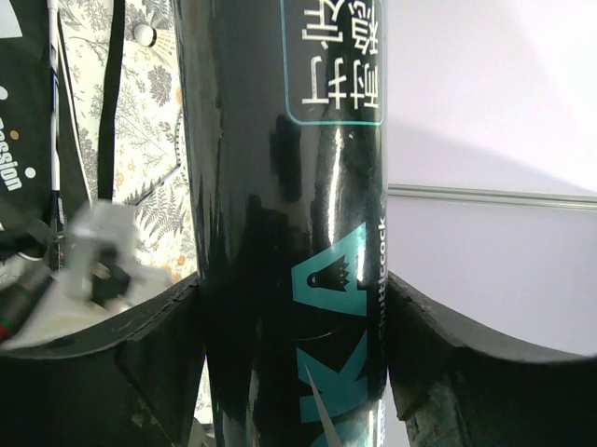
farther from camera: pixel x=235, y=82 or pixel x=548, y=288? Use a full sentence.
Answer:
In terms of distance to the camera, between pixel x=235, y=82 and pixel x=548, y=288 the larger belongs to pixel x=548, y=288.
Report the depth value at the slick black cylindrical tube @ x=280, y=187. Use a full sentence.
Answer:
Along the camera's viewing axis, the slick black cylindrical tube @ x=280, y=187 is 3.7 in out.
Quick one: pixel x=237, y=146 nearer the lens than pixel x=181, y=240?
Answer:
yes
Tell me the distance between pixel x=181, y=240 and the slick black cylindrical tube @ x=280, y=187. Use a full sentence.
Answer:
In the real scene, pixel x=181, y=240 and the slick black cylindrical tube @ x=280, y=187 are separated by 24.0 in, point to point.
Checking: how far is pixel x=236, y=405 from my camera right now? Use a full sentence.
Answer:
The range from the camera to pixel x=236, y=405 is 4.3 in.
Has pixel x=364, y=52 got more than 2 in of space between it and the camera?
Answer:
yes
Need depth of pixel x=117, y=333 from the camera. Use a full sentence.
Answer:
The estimated depth of pixel x=117, y=333 from the camera is 3.1 in.
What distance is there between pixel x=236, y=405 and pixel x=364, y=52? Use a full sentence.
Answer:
Going straight from pixel x=236, y=405 to pixel x=364, y=52 covers 4.2 in.
